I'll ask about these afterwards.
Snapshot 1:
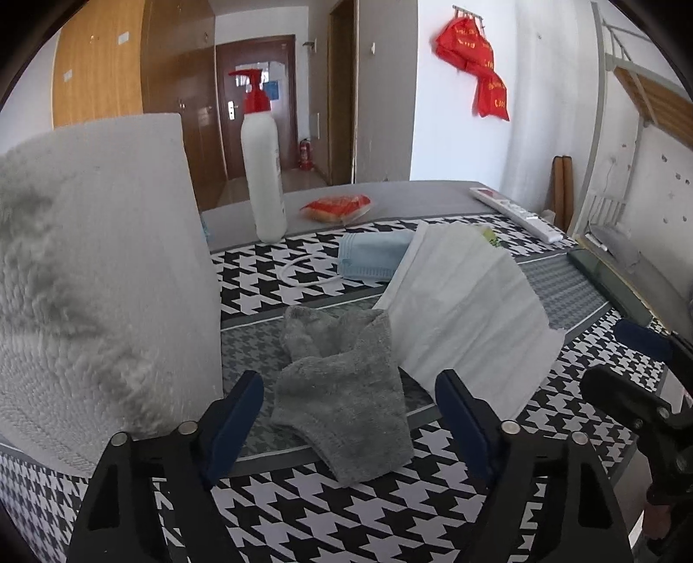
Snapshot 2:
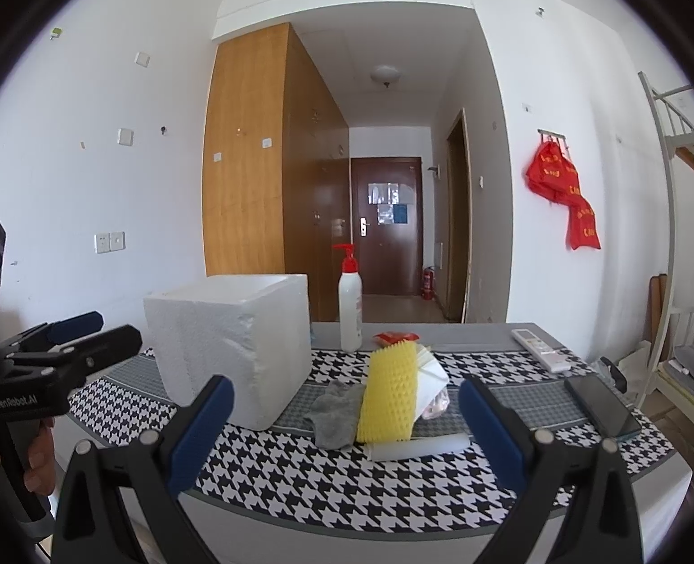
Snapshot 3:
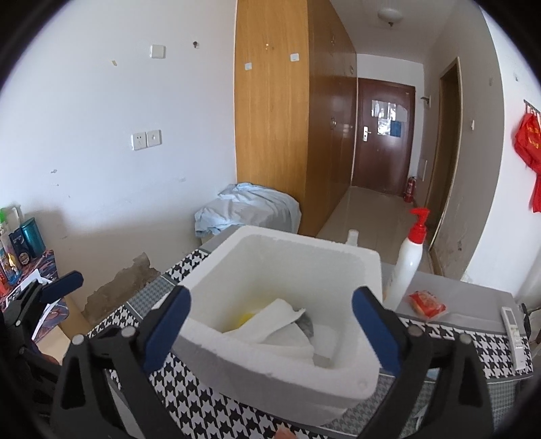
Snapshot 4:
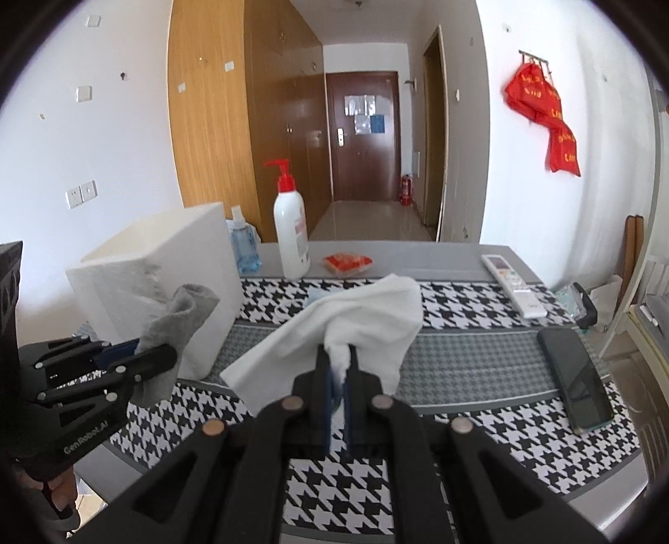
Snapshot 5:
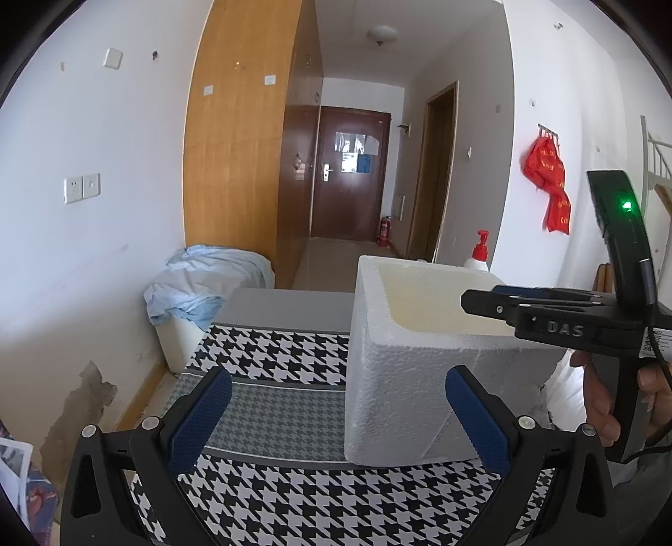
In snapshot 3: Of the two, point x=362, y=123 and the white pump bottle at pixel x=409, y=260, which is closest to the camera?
white pump bottle at pixel x=409, y=260
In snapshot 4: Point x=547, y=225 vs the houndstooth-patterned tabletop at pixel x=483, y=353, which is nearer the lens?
houndstooth-patterned tabletop at pixel x=483, y=353
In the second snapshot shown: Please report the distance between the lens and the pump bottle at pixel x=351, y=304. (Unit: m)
0.490
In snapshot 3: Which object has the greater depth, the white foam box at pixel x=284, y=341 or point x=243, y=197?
point x=243, y=197
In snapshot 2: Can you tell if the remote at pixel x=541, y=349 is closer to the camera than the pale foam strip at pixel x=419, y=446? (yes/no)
no
